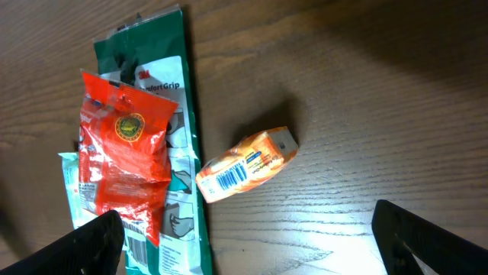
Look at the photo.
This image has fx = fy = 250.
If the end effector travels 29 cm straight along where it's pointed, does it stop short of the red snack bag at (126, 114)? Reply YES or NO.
NO.
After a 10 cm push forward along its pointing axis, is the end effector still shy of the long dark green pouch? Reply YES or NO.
YES.
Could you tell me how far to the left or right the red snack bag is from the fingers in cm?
left by 10.5
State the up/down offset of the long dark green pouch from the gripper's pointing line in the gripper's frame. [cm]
up by 4.6
